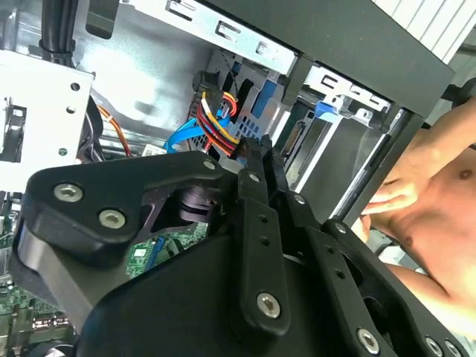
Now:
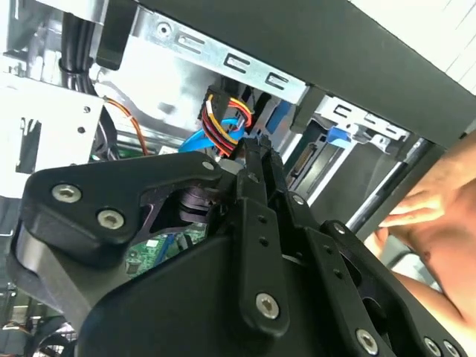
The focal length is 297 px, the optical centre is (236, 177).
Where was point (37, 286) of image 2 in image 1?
on the gripper
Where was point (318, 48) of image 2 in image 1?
[304, 15]
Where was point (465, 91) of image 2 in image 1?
[438, 60]
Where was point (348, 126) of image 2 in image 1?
[334, 100]
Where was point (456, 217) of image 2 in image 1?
[431, 200]
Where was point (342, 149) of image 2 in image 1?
[330, 124]
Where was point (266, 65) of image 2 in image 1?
[257, 34]
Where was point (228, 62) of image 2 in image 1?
[219, 30]
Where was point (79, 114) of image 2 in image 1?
[67, 91]
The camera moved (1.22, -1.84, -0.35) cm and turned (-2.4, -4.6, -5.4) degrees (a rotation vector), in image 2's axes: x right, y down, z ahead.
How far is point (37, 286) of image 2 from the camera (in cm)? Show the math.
In image 1: it moves with the camera, so can't triangulate
Depth by eye ≈ 7.3 cm
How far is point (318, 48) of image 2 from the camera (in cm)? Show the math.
In image 1: (304, 15)
Lens distortion: small
Without the rotation = (304, 15) rotated by (2.4, 4.6, 5.4) degrees = (348, 3)
Disparity in y = 3 - 48 = -45 px
Pixels from centre = 3 - 177 = -174 px
Depth = (focal length · move down - pixels from centre · move ahead) / disparity = (297 · (-1.84) - (-174) · (-0.35)) / (-45) = (-546.48 - 60.9) / (-45) = -607.38 / (-45) = 13.5 cm
